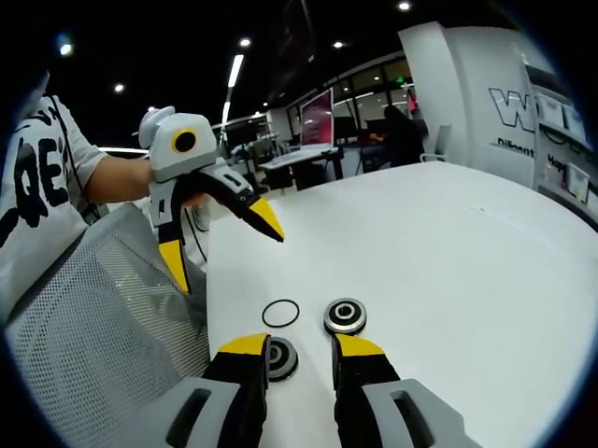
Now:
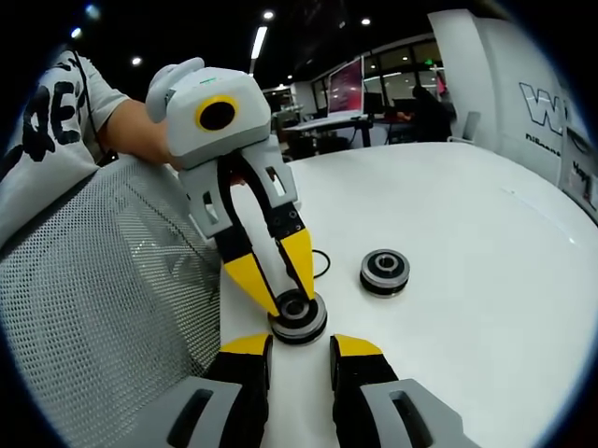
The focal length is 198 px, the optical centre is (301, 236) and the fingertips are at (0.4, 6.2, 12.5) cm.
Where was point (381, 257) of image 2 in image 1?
[340, 306]
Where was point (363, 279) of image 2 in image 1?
[326, 327]
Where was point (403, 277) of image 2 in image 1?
[361, 321]
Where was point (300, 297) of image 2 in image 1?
[275, 343]
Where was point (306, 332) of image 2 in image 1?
[281, 372]
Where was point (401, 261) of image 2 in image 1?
[358, 308]
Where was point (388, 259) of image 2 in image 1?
[346, 308]
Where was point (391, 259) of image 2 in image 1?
[348, 307]
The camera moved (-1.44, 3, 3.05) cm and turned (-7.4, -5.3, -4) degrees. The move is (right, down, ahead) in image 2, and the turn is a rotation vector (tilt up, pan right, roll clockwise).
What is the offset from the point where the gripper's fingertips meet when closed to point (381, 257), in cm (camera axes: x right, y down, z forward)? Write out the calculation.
In image 1: (340, 306)
Lens distortion: too large to triangulate
Depth: about 15.4 cm
Right of the camera: about 6.6 cm
Down from the camera: about 1.7 cm
Offset = (right, down, depth) - fingertips = (6.6, 1.7, 15.4) - (0.4, 6.2, 12.5) = (6.2, -4.5, 2.9) cm
Would the fingertips close on that exact spot? no
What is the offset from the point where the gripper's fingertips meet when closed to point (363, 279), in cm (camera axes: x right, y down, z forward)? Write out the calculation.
In image 1: (326, 327)
Lens distortion: small
Without the rotation = (326, 327) rotated by (7.4, 5.3, 4) degrees = (338, 301)
Parallax in x = 338 - 363 = -25 px
Pixels from centre = 338 - 301 = 37 px
Depth = (focal length * move right - pixels from centre * move ahead) / parallax = (198 * (-1.44) - 37 * 3.05) / (-25) = (-285.12 - 112.85) / (-25) = -397.97 / (-25) = 15.9 cm
Right of the camera: about 5.2 cm
Down from the camera: about 3.6 cm
Offset = (right, down, depth) - fingertips = (5.2, 3.6, 15.9) - (0.4, 6.2, 12.5) = (4.8, -2.6, 3.4) cm
Would the fingertips close on that exact spot? no
